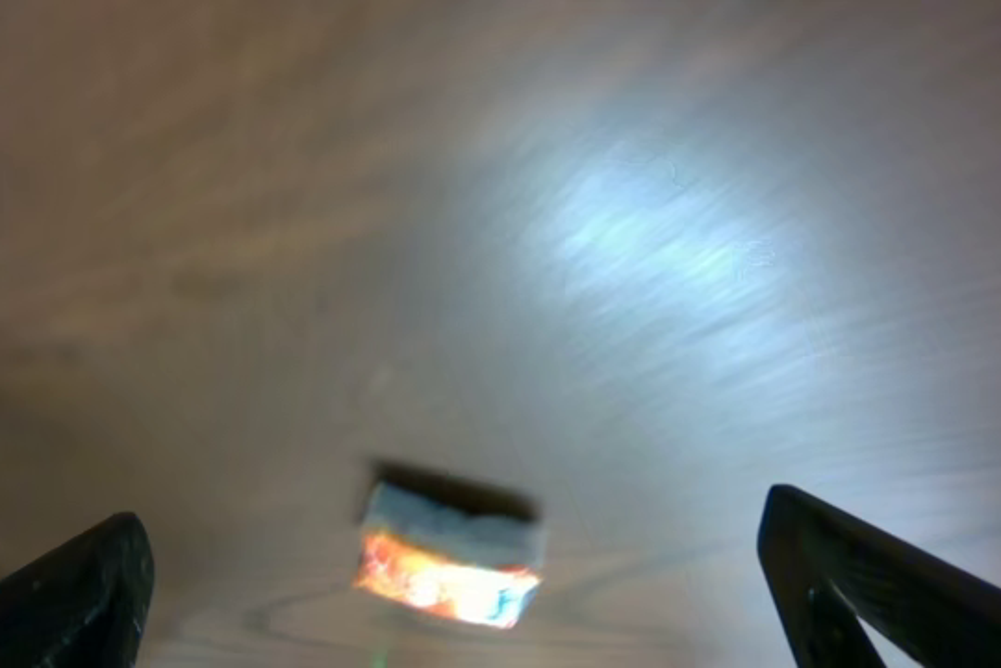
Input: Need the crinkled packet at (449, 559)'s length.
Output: 2.8 inches
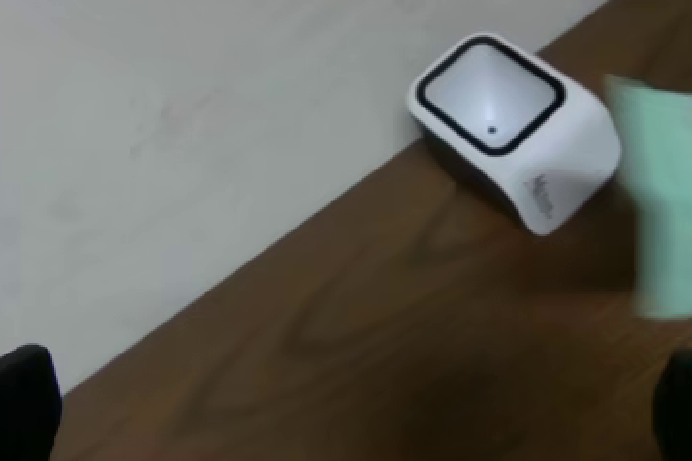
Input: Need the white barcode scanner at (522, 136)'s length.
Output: 5.5 inches
